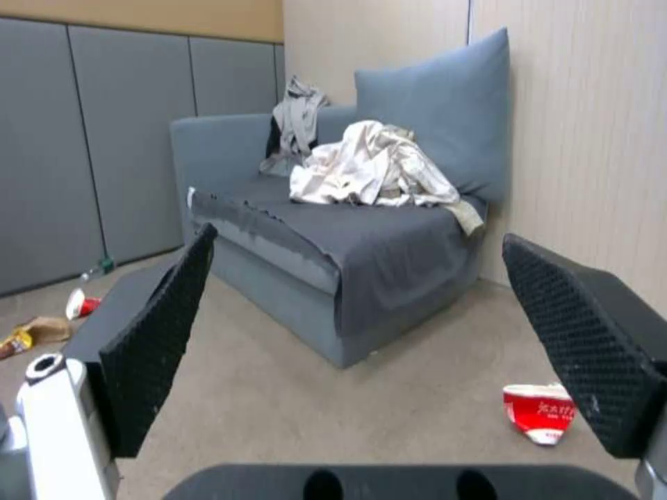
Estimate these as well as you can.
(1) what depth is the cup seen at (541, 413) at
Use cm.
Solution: 67.6 cm
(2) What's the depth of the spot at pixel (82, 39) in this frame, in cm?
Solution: 149.0 cm
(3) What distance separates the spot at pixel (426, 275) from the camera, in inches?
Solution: 39.6 in
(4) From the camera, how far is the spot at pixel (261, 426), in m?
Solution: 0.760 m
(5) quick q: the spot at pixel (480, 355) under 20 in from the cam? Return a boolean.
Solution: False
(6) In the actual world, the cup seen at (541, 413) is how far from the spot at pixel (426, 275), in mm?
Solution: 408 mm
